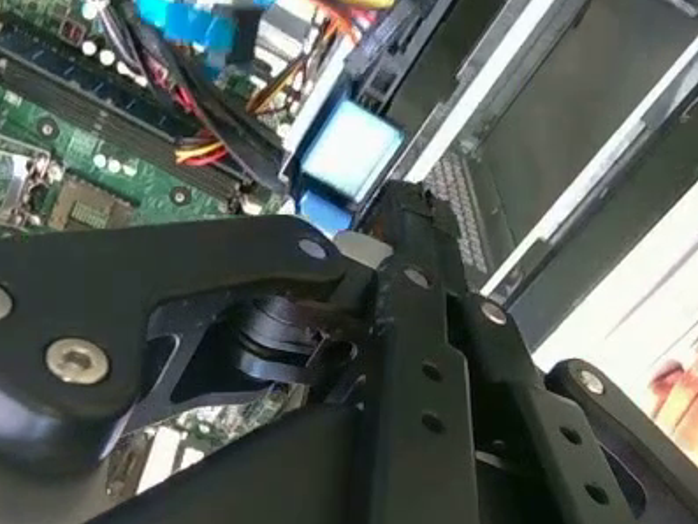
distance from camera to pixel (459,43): 7.9 in
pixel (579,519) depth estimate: 3.0 in
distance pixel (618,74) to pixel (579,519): 8.5 in
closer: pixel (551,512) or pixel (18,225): pixel (551,512)
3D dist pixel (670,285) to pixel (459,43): 11.5 in
